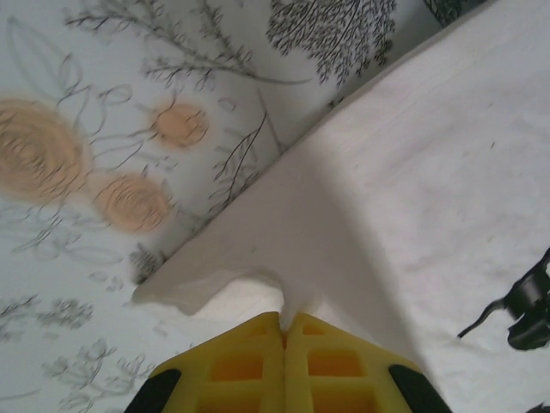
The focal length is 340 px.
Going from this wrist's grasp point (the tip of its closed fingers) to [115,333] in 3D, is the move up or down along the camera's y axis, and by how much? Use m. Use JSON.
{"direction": "down", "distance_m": 0.029}

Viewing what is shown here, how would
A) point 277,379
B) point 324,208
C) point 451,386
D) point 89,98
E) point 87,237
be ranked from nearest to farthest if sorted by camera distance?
point 277,379 < point 89,98 < point 87,237 < point 324,208 < point 451,386

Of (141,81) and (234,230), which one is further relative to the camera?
(234,230)

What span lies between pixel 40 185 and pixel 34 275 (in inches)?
1.70

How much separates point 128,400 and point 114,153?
14.6cm

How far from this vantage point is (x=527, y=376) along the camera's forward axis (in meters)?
0.311

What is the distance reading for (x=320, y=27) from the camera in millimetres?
130

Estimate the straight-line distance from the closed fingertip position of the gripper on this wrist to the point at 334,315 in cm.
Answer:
11.7

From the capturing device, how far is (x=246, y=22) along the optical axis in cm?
12.3

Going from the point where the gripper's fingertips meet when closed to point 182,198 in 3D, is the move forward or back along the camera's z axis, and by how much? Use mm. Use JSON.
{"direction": "forward", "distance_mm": 52}

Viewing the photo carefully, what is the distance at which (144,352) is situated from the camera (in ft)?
0.584

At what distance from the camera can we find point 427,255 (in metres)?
0.202

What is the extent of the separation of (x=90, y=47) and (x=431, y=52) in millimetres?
130

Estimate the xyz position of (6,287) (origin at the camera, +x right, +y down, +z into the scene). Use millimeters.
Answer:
(-117, 35, 143)

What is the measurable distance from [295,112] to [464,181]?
0.354 ft

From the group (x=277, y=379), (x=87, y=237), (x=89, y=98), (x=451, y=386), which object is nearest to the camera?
(x=277, y=379)

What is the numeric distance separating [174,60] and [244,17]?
30 millimetres

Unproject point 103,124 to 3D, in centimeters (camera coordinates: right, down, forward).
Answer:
(-6.6, -3.1, 12.5)

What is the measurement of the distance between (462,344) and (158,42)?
0.935 feet

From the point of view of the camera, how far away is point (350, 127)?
0.149 meters

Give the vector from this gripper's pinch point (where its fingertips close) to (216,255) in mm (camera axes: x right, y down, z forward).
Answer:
(-31, -11, 69)

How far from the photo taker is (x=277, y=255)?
6.77 inches

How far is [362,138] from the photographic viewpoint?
0.154m

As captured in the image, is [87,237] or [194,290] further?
[194,290]

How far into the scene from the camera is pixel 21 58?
110 mm

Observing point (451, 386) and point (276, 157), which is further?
point (451, 386)

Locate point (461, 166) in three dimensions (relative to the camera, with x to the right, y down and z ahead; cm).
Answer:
(9.8, -2.2, 17.9)
